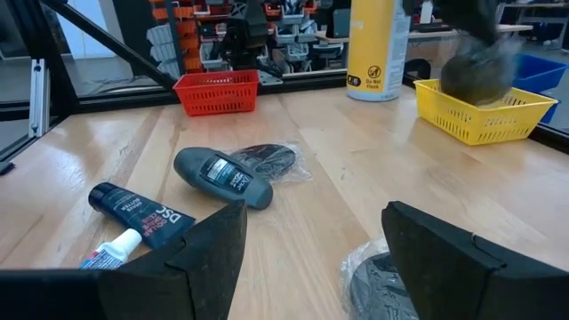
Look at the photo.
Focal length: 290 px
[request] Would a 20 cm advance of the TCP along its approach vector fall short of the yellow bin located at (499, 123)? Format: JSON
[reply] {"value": true}
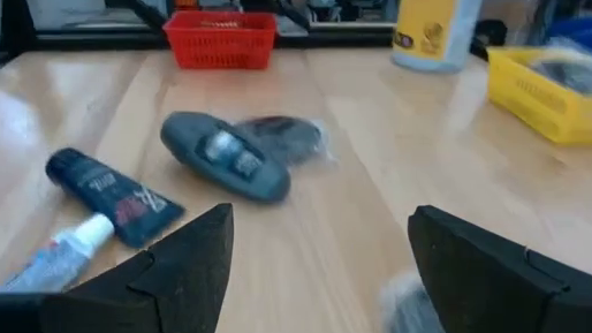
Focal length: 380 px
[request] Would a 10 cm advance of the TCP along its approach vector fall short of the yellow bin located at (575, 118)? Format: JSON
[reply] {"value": true}
